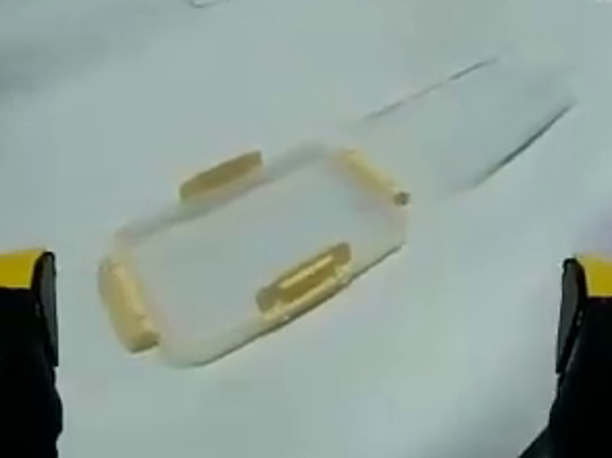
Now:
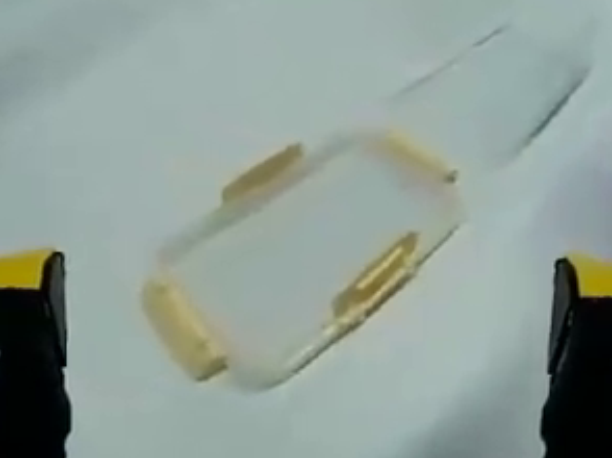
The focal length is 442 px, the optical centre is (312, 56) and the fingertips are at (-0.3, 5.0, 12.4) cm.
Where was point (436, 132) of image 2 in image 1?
[396, 156]
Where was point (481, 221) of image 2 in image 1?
[425, 244]
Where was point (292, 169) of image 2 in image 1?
[250, 176]
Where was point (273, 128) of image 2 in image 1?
[245, 136]
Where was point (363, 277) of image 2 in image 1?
[287, 278]
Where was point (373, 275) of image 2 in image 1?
[298, 278]
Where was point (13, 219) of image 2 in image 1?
[5, 199]
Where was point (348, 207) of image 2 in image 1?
[297, 216]
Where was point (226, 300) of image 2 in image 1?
[170, 284]
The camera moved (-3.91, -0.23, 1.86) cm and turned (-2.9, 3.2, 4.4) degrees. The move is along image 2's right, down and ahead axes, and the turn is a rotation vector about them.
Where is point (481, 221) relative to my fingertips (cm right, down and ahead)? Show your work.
Same point in image 1: (425, 244)
Lens distortion: too large to triangulate
Estimated depth ≈ 24.7 cm
Right of the camera ≈ 10.6 cm
Down from the camera ≈ 10.3 cm
Offset = (right, down, depth) - fingertips = (10.6, 10.3, 24.7) - (-0.3, 5.0, 12.4) = (10.9, 5.3, 12.3) cm
If I closed now, would that point be between the fingertips? no
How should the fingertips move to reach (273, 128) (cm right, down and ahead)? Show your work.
Same point in image 1: (245, 136)
Lens distortion: small
Without the rotation = (245, 136) rotated by (2.9, -3.2, -4.4) degrees = (226, 120)
Parallax in x = 226 - 273 = -47 px
Pixels from centre = 226 - 312 = -86 px
Depth = (focal length × move right - pixels from centre × move ahead) / parallax = (442 × (-3.91) - (-86) × 1.86) / (-47) = (-1728.22 - (-159.96)) / (-47) = -1568.26 / (-47) = 33.4 cm
Right of the camera = (x - centre x) × depth / focal length = (273 - 312) × 33.4 / 442 = -2.9 cm
Down from the camera = (y - centre y) × depth / focal length = (128 - 56) × 33.4 / 442 = 5.4 cm
Offset = (right, down, depth) - fingertips = (-2.9, 5.4, 33.4) - (-0.3, 5.0, 12.4) = (-2.6, 0.4, 21.0) cm
If I closed now, would that point be between the fingertips? no
